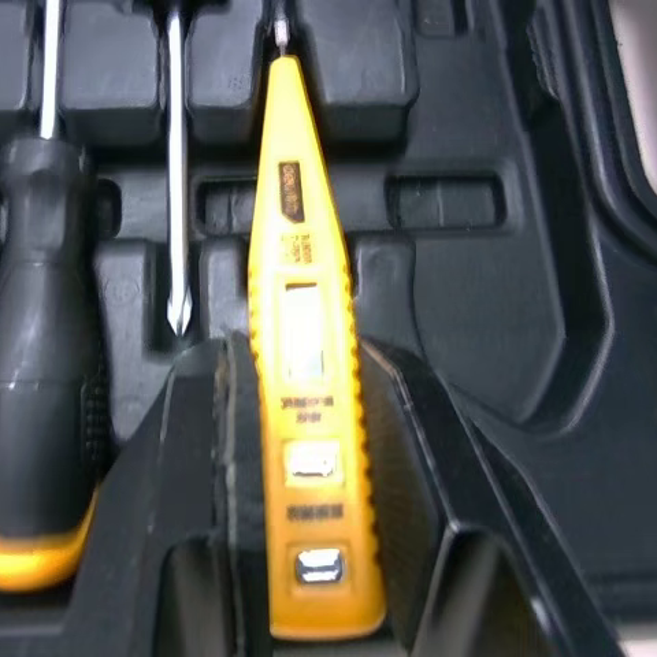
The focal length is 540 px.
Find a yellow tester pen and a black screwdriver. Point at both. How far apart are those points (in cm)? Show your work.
Yellow tester pen: pixel (323, 571), depth: about 7.6 cm
Black screwdriver: pixel (34, 403), depth: about 9.4 cm
Difference across the image: about 5.3 cm
Depth difference = 9.4 - 7.6 = 1.8 cm
Distance = sqrt(difference across the image^2 + depth difference^2) = sqrt(5.3^2 + 1.8^2) = 5.6 cm
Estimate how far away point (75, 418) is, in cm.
9.6
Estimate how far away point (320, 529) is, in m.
0.077
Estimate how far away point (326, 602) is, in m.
0.075
